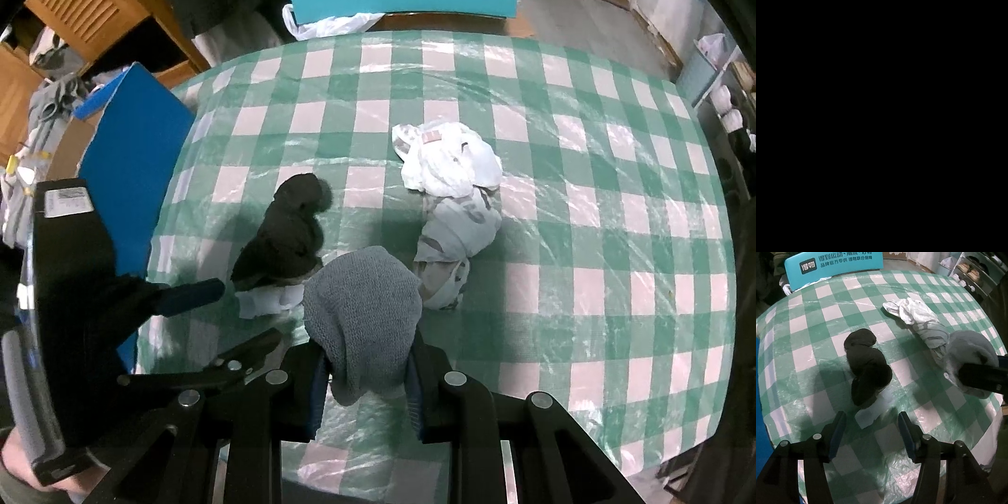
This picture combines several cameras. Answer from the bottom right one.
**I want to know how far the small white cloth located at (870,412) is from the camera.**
5.0 inches

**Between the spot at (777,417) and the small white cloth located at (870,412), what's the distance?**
4.7 inches

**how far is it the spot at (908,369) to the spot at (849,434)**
4.4 inches

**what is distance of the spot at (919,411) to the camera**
5.5 inches

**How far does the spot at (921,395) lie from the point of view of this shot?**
5.9 inches

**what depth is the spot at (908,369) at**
6.3 inches

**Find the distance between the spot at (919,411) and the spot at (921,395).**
0.9 inches

